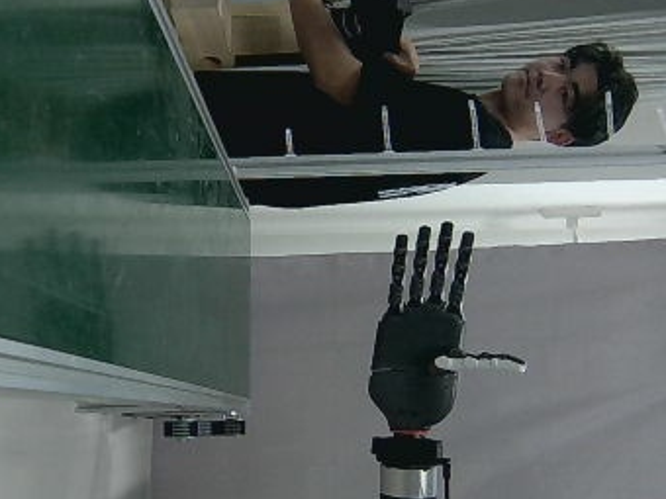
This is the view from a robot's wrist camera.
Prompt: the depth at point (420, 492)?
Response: 1.163 m

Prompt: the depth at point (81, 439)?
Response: 1.116 m

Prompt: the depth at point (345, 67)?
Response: 1.877 m

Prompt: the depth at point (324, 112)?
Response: 1.880 m

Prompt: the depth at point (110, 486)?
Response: 1.252 m

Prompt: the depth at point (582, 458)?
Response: 1.507 m

